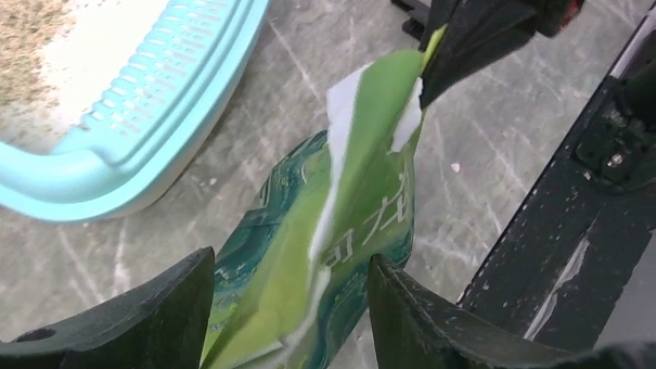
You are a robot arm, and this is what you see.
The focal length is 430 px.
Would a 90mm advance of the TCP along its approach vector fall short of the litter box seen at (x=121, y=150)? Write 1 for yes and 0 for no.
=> 1
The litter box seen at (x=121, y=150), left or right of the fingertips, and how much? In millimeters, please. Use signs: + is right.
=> -134
